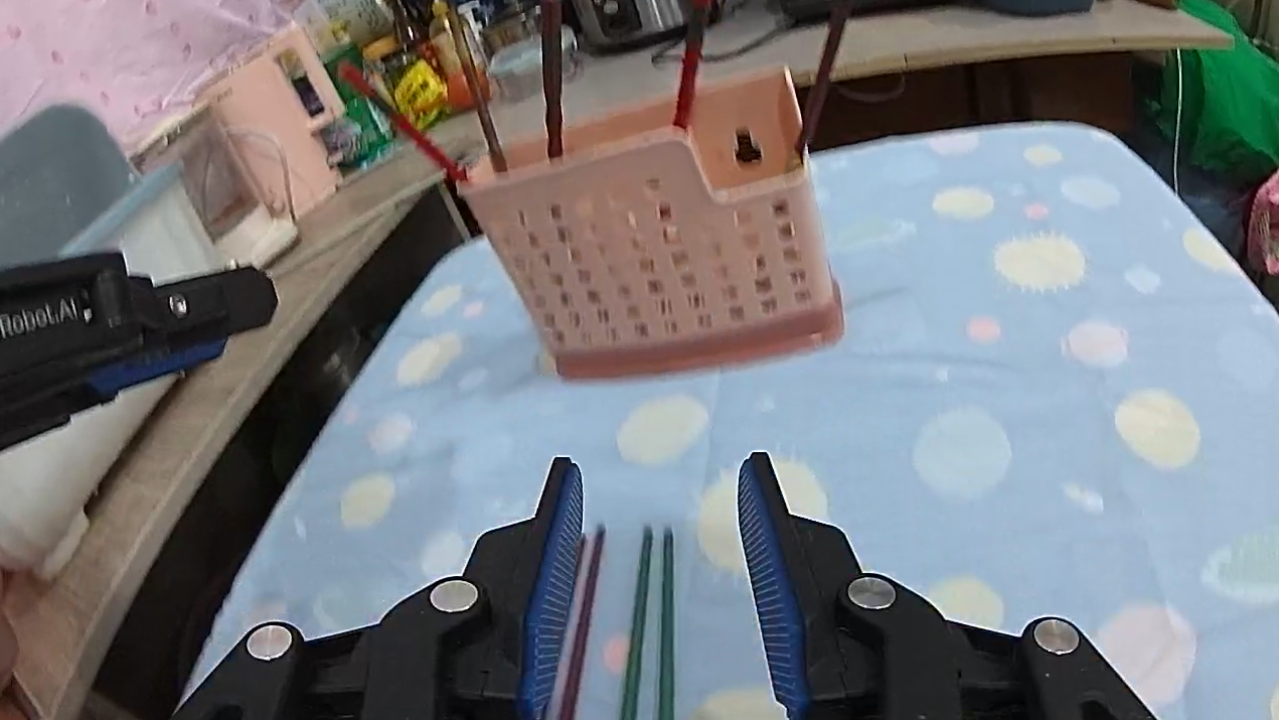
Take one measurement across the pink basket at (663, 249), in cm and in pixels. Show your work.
True size ≈ 15.8 cm
Edges: (620, 109), (682, 368)
Size in the image = √((682 - 620)² + (368 - 109)²) = 266 px
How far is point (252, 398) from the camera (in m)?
0.425
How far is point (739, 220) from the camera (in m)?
0.314
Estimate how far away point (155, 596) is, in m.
0.513
